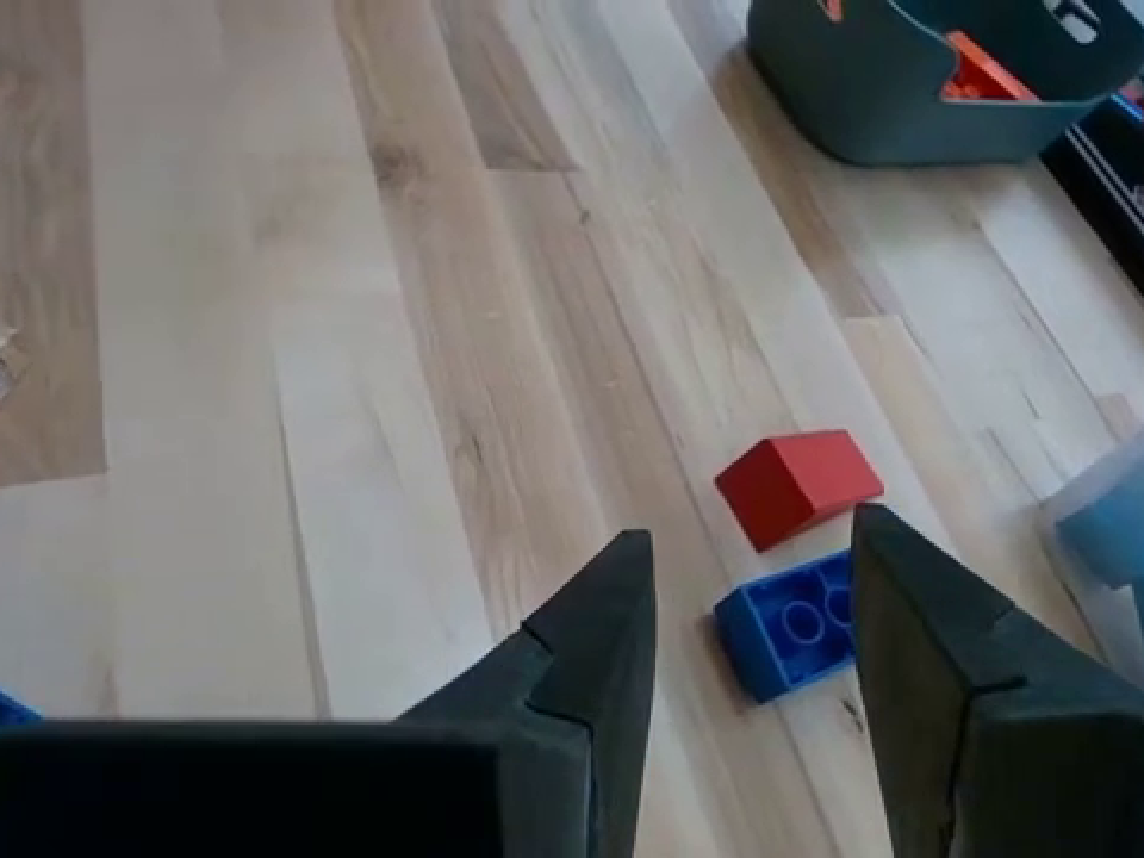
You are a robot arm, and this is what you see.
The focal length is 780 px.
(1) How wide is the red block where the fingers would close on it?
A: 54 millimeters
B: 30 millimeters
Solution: B
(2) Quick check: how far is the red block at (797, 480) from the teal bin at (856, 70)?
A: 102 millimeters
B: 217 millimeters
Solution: B
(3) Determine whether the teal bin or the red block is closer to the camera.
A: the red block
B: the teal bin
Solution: A
